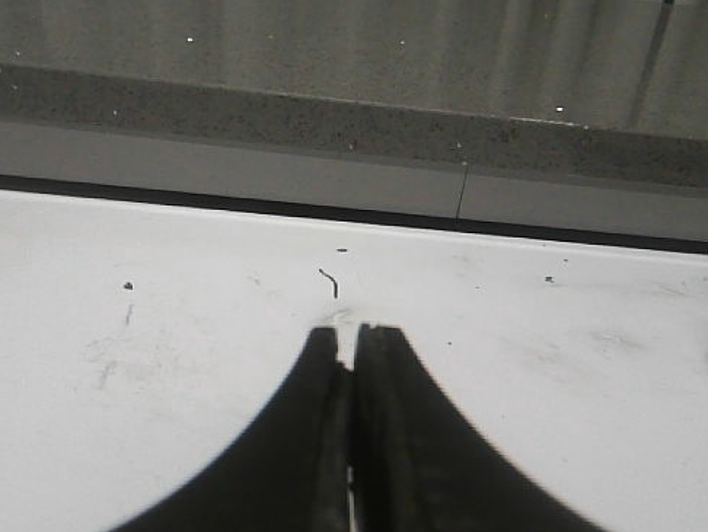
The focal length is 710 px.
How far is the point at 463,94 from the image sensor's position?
0.540 meters

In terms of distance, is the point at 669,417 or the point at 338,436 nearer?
the point at 338,436

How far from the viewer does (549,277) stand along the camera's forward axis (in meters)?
0.503

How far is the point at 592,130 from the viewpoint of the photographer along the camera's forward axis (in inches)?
19.78

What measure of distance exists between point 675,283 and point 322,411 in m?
0.482

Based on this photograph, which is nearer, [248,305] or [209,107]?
[248,305]

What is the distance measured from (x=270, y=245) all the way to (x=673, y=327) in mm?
271

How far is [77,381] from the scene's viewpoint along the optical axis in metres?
0.362

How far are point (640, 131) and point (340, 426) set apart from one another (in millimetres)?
473

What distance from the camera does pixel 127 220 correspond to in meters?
0.504

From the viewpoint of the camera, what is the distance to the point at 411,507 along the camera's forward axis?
0.072m

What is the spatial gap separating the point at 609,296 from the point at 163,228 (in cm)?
31.1

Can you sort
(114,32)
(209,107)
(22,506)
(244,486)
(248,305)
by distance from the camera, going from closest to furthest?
(244,486), (22,506), (248,305), (209,107), (114,32)

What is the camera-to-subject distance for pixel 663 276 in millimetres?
522

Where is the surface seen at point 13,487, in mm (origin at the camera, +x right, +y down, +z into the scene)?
(-139, 90, 304)

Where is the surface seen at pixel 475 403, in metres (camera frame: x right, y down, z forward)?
(0.064, 0.071, 0.381)

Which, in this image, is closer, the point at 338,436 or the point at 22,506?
the point at 338,436

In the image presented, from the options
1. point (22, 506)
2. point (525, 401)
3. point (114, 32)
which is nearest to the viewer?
point (22, 506)

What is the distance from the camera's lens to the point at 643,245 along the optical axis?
561 mm

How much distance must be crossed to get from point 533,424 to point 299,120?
260 millimetres

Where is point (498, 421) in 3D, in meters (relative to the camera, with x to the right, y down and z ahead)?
(0.074, 0.079, 0.370)

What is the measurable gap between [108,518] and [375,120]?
0.309 m

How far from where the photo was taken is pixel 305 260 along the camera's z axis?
486 mm
